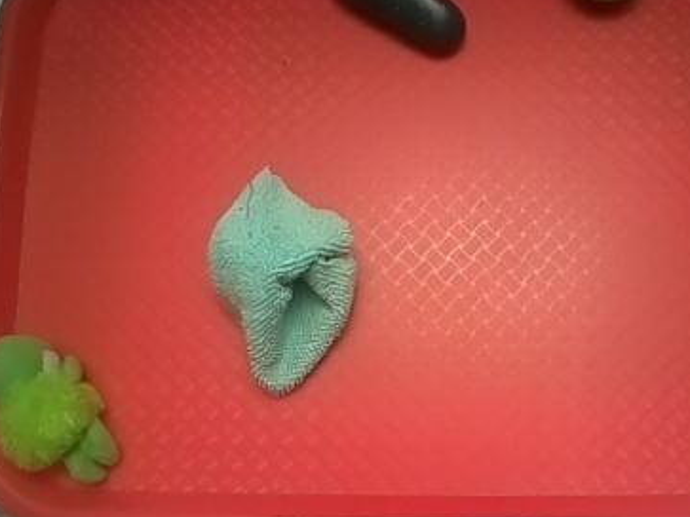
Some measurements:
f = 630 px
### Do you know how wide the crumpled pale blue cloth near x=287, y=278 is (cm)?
6.9 centimetres

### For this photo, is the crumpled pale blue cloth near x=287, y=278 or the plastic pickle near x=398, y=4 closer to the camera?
the crumpled pale blue cloth

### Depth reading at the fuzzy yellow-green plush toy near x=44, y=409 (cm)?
26.5 centimetres

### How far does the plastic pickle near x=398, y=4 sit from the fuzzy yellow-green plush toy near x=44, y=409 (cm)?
24.4 centimetres

